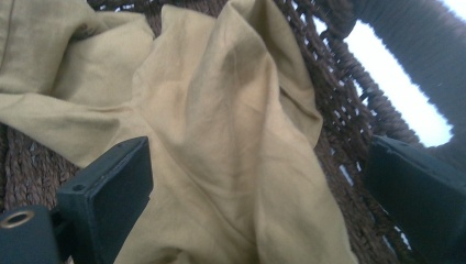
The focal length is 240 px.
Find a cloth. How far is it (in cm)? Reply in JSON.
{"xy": [220, 136], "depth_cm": 13.2}
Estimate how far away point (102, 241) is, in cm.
6.2
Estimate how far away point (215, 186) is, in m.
0.132
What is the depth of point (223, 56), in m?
0.121
